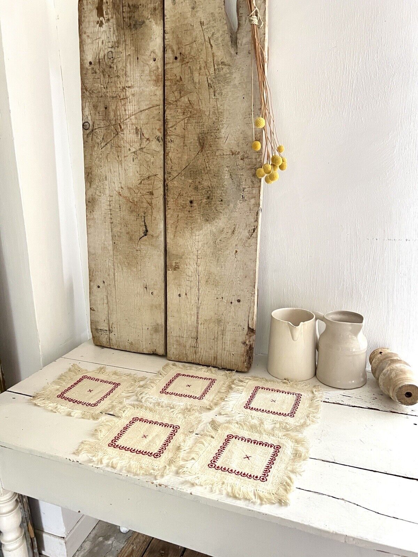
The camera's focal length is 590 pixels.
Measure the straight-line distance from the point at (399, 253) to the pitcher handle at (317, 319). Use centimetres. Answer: 17.4 cm
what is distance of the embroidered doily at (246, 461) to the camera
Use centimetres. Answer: 80.7 cm
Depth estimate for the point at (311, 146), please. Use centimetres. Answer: 100.5 cm
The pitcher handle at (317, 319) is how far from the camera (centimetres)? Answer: 100.3 cm
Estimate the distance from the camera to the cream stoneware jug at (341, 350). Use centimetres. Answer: 96.0 cm
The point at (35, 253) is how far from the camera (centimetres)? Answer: 110.1 cm
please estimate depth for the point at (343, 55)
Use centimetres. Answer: 95.4 cm
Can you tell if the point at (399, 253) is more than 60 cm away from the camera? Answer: Yes
